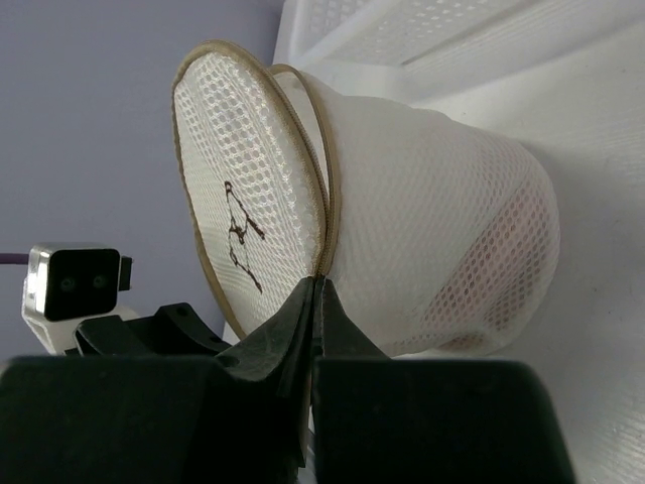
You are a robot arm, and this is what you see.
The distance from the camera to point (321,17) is 0.391m.
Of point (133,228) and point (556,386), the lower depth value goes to point (556,386).
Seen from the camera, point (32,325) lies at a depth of 0.223m.
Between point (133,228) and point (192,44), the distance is 0.377m.
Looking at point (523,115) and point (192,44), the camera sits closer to point (523,115).
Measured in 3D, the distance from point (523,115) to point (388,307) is 0.187m.
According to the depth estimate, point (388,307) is 0.166m from the camera.
